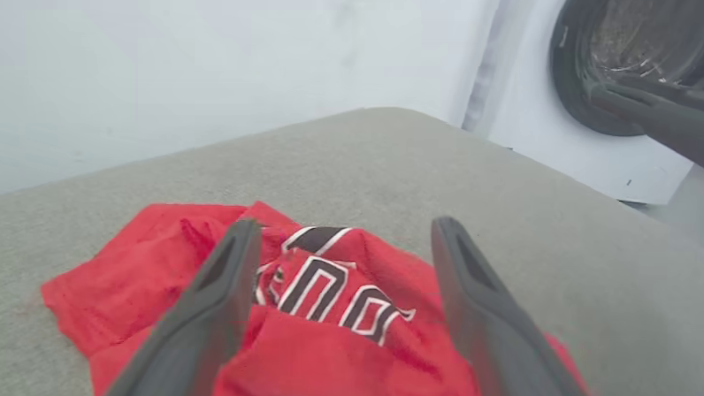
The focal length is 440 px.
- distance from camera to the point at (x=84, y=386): 20.4 cm
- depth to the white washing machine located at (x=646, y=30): 90.1 cm
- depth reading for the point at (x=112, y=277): 22.8 cm
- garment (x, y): (x=338, y=357)
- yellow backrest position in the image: not in view
